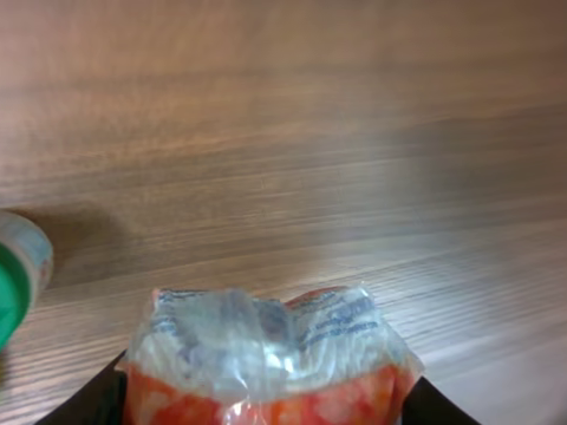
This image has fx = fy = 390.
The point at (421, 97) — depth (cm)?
33cm.
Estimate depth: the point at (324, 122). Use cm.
30cm.
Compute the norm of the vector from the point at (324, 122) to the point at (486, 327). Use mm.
276mm.
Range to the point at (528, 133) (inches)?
15in.
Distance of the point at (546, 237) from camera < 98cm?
Yep.
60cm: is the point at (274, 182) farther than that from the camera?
Nope.
